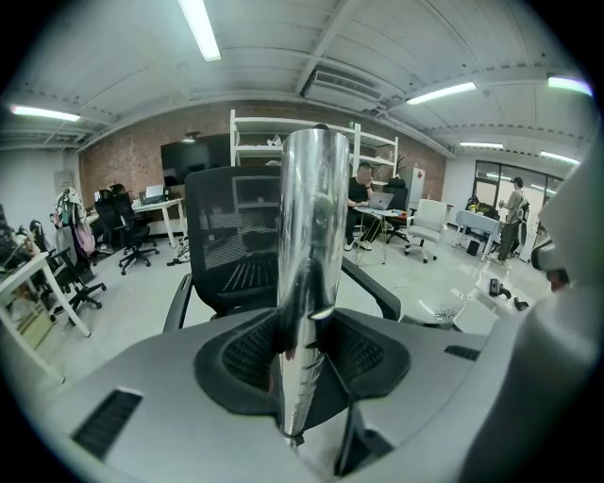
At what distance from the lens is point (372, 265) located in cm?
171.0

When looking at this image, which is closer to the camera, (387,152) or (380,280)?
(380,280)

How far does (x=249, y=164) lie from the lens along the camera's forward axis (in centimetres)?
243.6

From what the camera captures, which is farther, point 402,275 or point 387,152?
point 387,152

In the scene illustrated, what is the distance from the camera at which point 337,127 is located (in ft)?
6.595

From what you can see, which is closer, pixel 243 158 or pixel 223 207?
pixel 223 207

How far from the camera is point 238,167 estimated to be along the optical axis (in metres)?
0.477

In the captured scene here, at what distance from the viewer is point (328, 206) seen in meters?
0.071

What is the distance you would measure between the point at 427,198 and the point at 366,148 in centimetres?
324.0

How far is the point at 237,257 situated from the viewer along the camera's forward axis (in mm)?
474

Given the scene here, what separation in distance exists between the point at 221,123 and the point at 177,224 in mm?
2167

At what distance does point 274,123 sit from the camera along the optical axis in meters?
1.845

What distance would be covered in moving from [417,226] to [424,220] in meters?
0.177

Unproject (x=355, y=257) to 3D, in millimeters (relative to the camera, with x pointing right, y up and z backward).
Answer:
(757, -256, -1920)

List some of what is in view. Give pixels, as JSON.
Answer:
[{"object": "wand", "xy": [313, 236]}]

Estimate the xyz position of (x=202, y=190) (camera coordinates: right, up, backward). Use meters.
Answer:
(-0.339, 0.168, -0.425)

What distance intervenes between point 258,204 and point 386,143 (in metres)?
3.311

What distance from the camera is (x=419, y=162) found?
3420 mm
